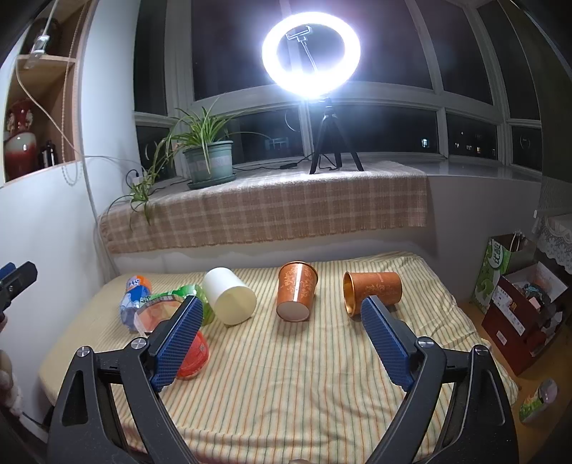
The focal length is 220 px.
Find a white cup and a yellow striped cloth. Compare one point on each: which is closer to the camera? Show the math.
White cup: pixel (228, 296), depth ≈ 32.7 cm
Yellow striped cloth: pixel (321, 356), depth ≈ 26.5 cm
Comparison: 26.5 < 32.7
Closer: yellow striped cloth
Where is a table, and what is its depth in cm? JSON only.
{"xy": [286, 393], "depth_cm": 21.9}
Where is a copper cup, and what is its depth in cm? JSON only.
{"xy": [296, 291], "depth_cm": 32.9}
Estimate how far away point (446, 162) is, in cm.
102.9
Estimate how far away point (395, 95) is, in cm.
96.3
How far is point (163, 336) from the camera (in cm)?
7.5
